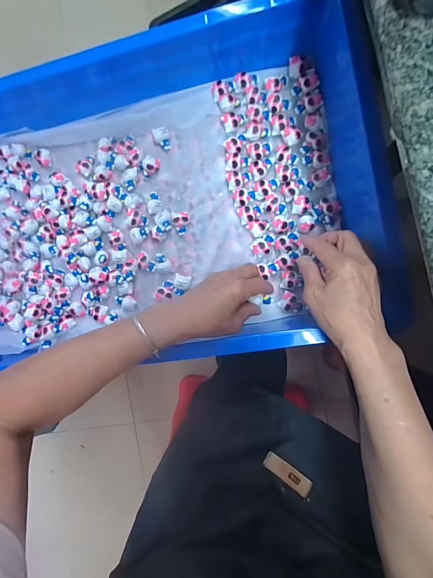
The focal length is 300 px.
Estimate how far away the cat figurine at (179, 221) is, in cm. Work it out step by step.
Endpoints: (180, 211), (180, 235)
Physical span ≈ 3.6 cm
Span in the image = 235 - 211 = 24 px
Depth = focal length * physical span / span in the image = 300 * 3.6 / 24 = 45.0 cm
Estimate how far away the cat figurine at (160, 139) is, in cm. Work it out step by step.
Endpoints: (164, 127), (164, 150)
Physical span ≈ 3.7 cm
Span in the image = 150 - 127 = 23 px
Depth = focal length * physical span / span in the image = 300 * 3.7 / 23 = 48.3 cm
